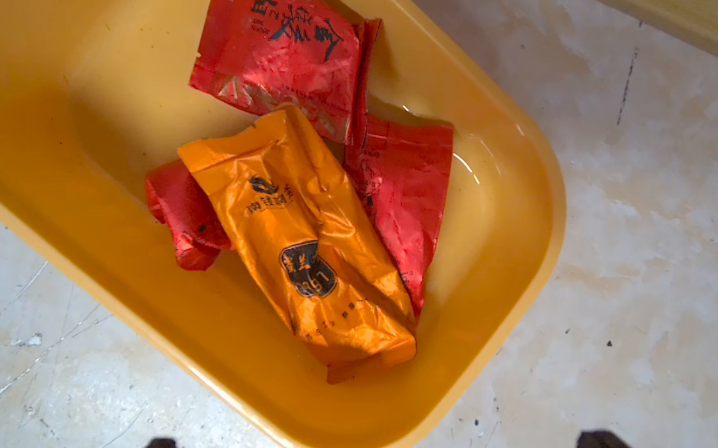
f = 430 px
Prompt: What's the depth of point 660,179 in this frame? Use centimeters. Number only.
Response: 25.2

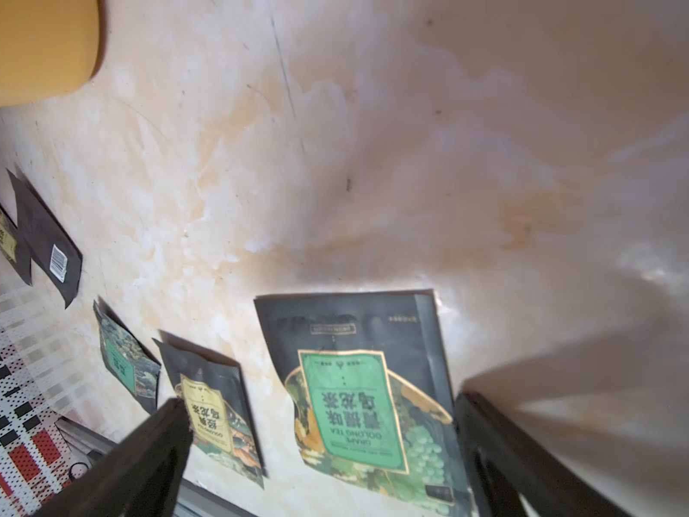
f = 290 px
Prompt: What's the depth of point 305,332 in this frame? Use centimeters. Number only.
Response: 12.5

